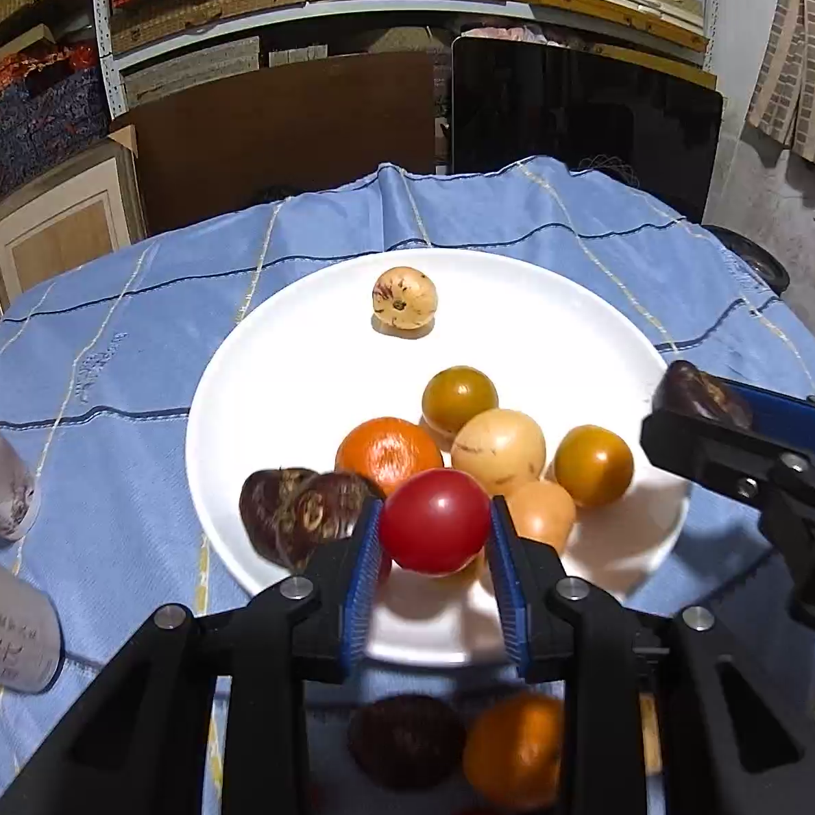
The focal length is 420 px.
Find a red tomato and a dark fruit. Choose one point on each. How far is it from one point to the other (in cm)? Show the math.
Red tomato: at (432, 528), depth: about 10.3 cm
Dark fruit: at (406, 741), depth: about 11.2 cm
Gap across the image: about 8.7 cm
Depth gap = 11.2 - 10.3 = 0.9 cm
Total distance = sqrt(gap across the image^2 + depth gap^2) = sqrt(8.7^2 + 0.9^2) = 8.7 cm
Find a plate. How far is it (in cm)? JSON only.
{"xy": [307, 367], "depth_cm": 24.4}
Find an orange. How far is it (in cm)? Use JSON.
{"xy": [387, 450], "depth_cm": 16.3}
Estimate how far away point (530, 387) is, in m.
0.241
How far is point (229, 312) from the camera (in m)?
0.296
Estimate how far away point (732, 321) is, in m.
0.269
